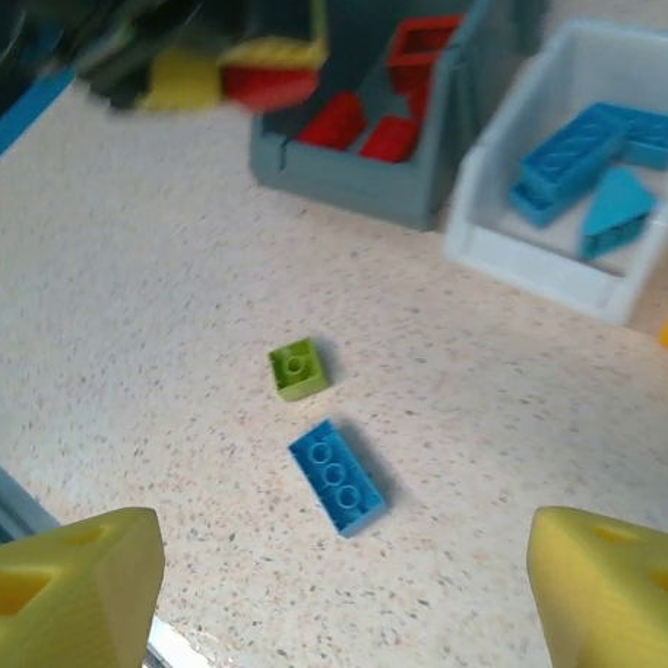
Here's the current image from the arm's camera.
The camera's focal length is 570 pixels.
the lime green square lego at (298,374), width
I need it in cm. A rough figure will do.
3
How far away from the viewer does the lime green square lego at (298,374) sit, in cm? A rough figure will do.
38
